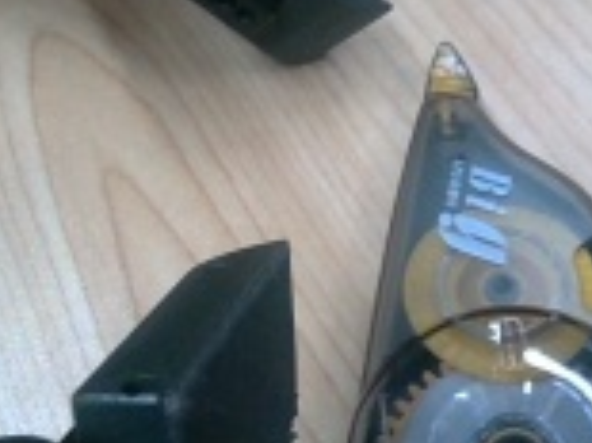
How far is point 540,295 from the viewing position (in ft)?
0.409

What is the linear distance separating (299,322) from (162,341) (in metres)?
0.065

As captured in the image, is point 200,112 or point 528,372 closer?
point 528,372

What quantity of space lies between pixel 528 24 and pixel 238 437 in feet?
0.391

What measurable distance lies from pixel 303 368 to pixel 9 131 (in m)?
0.076

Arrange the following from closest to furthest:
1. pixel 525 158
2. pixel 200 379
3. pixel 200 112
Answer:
pixel 200 379 → pixel 525 158 → pixel 200 112

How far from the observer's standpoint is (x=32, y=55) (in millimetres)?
181

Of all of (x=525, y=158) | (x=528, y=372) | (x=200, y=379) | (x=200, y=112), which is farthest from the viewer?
(x=200, y=112)

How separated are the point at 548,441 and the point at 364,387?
0.028 meters

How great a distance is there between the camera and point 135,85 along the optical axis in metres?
0.173

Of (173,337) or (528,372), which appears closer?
(173,337)

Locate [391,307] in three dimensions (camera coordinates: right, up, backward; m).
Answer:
(0.015, -0.013, -0.129)

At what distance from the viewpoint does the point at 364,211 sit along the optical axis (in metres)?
0.151

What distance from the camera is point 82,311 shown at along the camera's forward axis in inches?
5.86

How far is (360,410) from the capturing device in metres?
0.118

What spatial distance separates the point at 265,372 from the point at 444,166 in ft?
0.197

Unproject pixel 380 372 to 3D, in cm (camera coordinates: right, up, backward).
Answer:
(1.2, -2.2, -12.0)

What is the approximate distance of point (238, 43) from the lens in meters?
0.176

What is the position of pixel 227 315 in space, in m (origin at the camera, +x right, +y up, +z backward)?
(-0.006, -0.009, -0.084)

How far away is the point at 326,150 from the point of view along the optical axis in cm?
15.9

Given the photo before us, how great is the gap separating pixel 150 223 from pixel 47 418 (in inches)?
1.47

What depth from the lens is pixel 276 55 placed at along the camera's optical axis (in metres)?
0.167
